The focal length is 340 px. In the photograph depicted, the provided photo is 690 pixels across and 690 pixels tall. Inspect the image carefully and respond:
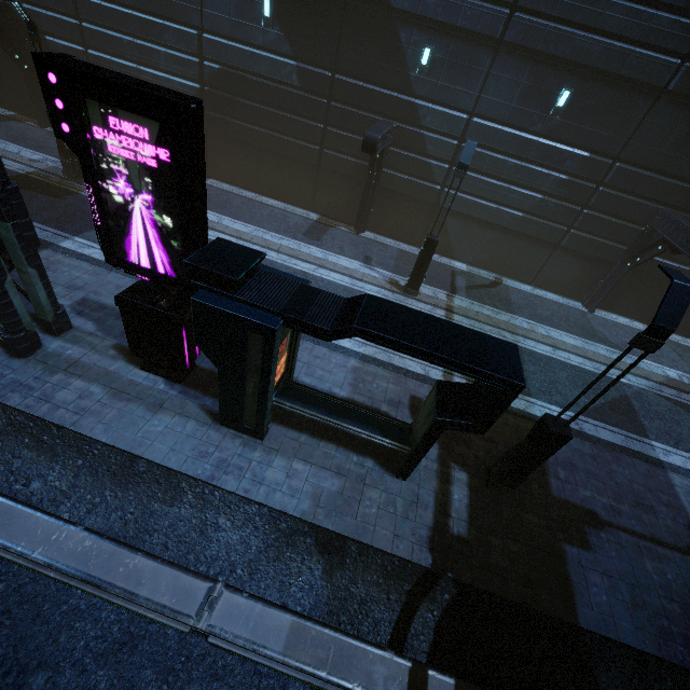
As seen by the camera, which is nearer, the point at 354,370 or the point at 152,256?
the point at 152,256

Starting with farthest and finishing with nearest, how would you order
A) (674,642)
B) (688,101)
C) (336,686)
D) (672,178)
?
(672,178), (688,101), (674,642), (336,686)

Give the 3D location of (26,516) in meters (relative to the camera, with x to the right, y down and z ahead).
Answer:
(-5.74, 3.10, 6.21)

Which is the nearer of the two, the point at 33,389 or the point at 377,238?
the point at 33,389

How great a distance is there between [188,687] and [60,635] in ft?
7.54

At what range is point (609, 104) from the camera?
12.9 meters

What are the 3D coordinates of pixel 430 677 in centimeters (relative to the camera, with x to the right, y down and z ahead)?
(145, 563, 584)

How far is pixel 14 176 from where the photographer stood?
557 inches

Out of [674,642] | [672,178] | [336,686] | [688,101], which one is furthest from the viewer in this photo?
[672,178]

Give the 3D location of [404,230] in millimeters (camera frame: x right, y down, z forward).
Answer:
(3068, -5887, 17688)

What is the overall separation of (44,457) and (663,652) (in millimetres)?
12928

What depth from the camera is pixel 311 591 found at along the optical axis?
6.81 meters

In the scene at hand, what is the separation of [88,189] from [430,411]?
24.2ft

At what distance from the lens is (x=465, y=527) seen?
24.7 ft

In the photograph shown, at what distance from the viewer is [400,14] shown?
42.3 feet

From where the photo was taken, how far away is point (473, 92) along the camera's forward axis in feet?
44.9

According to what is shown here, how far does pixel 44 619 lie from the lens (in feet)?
19.2

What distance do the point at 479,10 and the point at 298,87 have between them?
7382 mm

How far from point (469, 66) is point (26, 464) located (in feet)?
60.7

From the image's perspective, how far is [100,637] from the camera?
19.1 ft

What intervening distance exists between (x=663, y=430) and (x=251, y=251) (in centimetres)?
1410

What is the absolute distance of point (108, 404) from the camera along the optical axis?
7.76m
